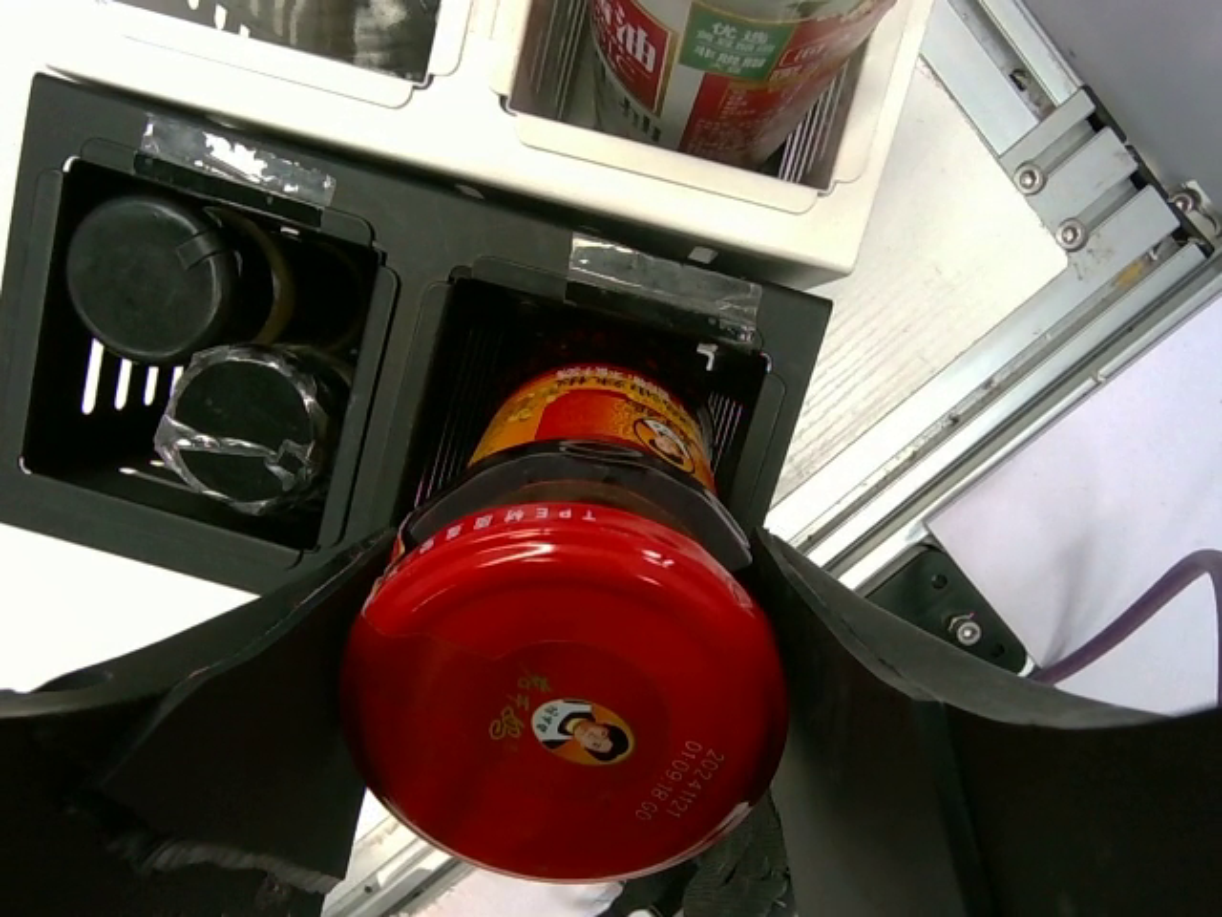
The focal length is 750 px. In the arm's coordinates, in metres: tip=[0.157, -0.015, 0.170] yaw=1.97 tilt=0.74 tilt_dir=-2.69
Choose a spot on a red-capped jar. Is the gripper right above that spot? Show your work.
Red-capped jar: at (569, 698)
Spot straight below the gripper: (579, 553)
Gap right in the image ≈ 0.003 m
Gap up in the image ≈ -0.007 m
Image right, in the arm's axes = (cos(yaw), sin(yaw)) = (cos(1.97), sin(1.97)) = (-0.389, 0.921)
Image up, in the arm's axes = (-sin(yaw), cos(yaw)) = (-0.921, -0.389)
Move = gap right × image right + gap up × image up = 0.003 × (-0.389, 0.921) + (-0.007) × (-0.921, -0.389) = (0.005, 0.005) m
New position = tip + move = (0.157, -0.015) + (0.005, 0.005) = (0.162, -0.010) m
Length of the move = √(0.005² + 0.005²) = 0.007 m
Lined up (within 0.02 m)? 0.007 < 0.02, so yes
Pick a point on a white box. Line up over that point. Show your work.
White box: at (631, 184)
Spot straight below the gripper: (579, 553)
Gap right in the image ≈ 0.008 m
Gap up in the image ≈ 0.076 m
Image right, in the arm's axes = (cos(yaw), sin(yaw)) = (cos(1.97), sin(1.97)) = (-0.389, 0.921)
Image up, in the arm's axes = (-sin(yaw), cos(yaw)) = (-0.921, -0.389)
Move = gap right × image right + gap up × image up = 0.008 × (-0.389, 0.921) + 0.076 × (-0.921, -0.389) = (-0.073, -0.022) m
New position = tip + move = (0.157, -0.015) + (-0.073, -0.022) = (0.084, -0.037) m
Length of the move = √((-0.073)² + (-0.022)²) = 0.076 m
Lined up before the move (within 0.02 m)? 0.076 ≥ 0.02, so no
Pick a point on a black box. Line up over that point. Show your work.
Black box: at (793, 342)
Spot straight below the gripper: (579, 553)
Gap right in the image ≈ 0.046 m
Gap up in the image ≈ 0.041 m
Image right, in the arm's axes = (cos(yaw), sin(yaw)) = (cos(1.97), sin(1.97)) = (-0.389, 0.921)
Image up, in the arm's axes = (-sin(yaw), cos(yaw)) = (-0.921, -0.389)
Move = gap right × image right + gap up × image up = 0.046 × (-0.389, 0.921) + 0.041 × (-0.921, -0.389) = (-0.056, 0.026) m
New position = tip + move = (0.157, -0.015) + (-0.056, 0.026) = (0.101, 0.011) m
Length of the move = √((-0.056)² + 0.026²) = 0.062 m
Lined up before the move (within 0.02 m)? 0.062 ≥ 0.02, so no
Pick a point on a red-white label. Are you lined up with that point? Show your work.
Red-white label: at (736, 58)
Spot straight below the gripper: (579, 553)
Gap right in the image ≈ 0.028 m
Gap up in the image ≈ 0.091 m
Image right, in the arm's axes = (cos(yaw), sin(yaw)) = (cos(1.97), sin(1.97)) = (-0.389, 0.921)
Image up, in the arm's axes = (-sin(yaw), cos(yaw)) = (-0.921, -0.389)
Move = gap right × image right + gap up × image up = 0.028 × (-0.389, 0.921) + 0.091 × (-0.921, -0.389) = (-0.095, -0.010) m
New position = tip + move = (0.157, -0.015) + (-0.095, -0.010) = (0.062, -0.025) m
Length of the move = √((-0.095)² + (-0.010)²) = 0.096 m
Lined up (within 0.02 m)? 0.096 ≥ 0.02, so no
